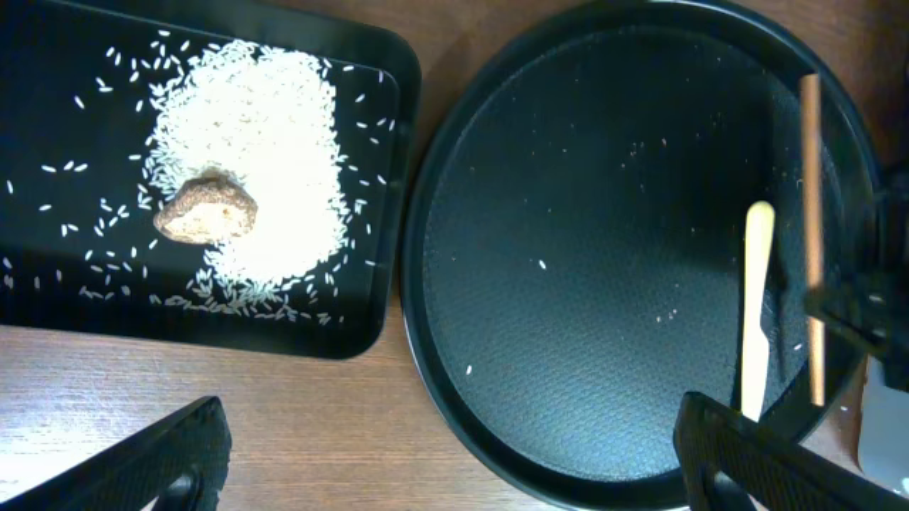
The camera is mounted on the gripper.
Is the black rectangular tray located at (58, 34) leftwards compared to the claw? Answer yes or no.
yes
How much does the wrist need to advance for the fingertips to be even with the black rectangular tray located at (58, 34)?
21.7 cm
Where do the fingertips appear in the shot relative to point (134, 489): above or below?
above
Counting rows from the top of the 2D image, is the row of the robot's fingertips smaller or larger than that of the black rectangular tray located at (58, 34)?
larger
